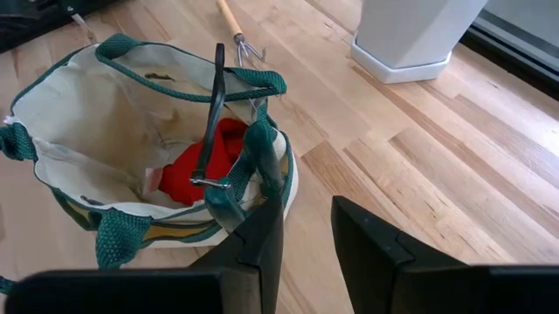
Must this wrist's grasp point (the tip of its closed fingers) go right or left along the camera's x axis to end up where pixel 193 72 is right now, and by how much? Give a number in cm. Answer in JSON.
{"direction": "left", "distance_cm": 7.9}

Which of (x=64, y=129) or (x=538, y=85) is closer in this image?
(x=64, y=129)

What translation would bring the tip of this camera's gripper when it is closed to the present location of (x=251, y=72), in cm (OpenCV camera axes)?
(-3.2, -7.4, 7.5)

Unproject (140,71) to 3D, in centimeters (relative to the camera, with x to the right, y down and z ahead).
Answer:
(-11.6, -6.9, 22.4)

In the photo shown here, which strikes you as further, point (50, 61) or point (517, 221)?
point (50, 61)

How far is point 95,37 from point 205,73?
1.312 feet

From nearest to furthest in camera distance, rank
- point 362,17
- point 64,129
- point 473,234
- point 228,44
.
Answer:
1. point 64,129
2. point 473,234
3. point 362,17
4. point 228,44

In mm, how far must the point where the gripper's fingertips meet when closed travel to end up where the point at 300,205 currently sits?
186

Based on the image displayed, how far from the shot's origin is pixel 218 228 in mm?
181

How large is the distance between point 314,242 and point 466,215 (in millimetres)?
148

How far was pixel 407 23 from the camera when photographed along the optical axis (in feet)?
0.92

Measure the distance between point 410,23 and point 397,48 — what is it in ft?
0.11

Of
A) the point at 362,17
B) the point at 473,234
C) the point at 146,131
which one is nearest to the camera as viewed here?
the point at 473,234

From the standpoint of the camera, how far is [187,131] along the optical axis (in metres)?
0.31

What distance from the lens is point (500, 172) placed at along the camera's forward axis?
287mm

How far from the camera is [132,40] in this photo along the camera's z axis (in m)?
0.21

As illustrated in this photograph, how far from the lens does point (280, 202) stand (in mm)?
98

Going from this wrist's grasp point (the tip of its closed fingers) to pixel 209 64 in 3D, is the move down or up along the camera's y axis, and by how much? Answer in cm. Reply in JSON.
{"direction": "up", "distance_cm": 8.5}

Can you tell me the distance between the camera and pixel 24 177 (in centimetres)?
35.0

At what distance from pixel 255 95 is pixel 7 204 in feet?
1.18

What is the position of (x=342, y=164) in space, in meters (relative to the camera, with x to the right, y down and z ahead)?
(0.063, 0.007, 0.310)

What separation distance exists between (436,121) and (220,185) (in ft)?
0.96

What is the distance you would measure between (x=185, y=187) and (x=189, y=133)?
6.9 centimetres

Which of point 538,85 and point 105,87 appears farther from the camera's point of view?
point 538,85

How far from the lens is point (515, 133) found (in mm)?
306

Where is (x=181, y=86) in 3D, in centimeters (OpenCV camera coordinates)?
(-8.3, -5.7, 22.5)

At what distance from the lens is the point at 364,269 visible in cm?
7.4
